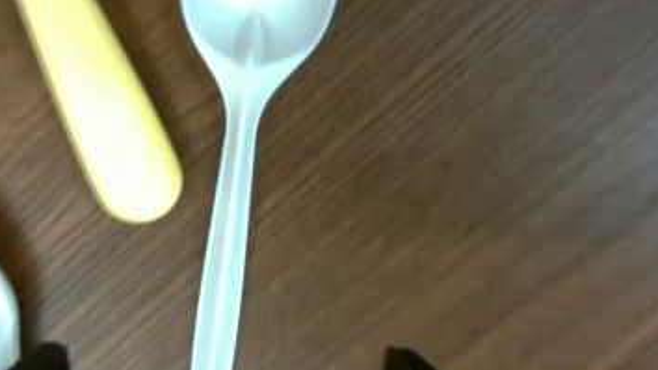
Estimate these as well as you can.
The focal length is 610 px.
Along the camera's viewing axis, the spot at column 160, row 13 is 5.7 inches out.
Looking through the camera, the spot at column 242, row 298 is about 6.4 inches away.
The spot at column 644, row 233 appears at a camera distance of 6.9 inches.
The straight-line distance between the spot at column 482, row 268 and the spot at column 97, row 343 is 4.1 inches.
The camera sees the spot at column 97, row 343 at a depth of 6.2 inches.
